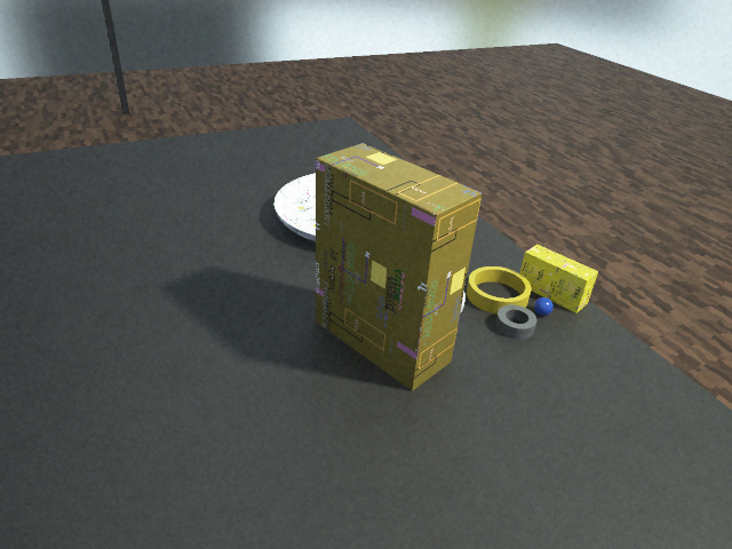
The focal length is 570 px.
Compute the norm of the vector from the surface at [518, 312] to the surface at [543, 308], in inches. 1.5in
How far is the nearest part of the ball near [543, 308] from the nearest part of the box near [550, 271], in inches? 1.0in
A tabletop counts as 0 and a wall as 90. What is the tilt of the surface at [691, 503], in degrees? 0 degrees
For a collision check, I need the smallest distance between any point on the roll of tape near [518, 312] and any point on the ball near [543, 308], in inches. 0.7in
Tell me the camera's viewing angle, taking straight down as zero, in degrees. 56 degrees
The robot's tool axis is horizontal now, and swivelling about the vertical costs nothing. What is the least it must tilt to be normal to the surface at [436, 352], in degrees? 0 degrees
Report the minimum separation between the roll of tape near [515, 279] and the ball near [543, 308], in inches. 0.4in
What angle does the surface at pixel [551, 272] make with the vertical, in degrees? 1 degree
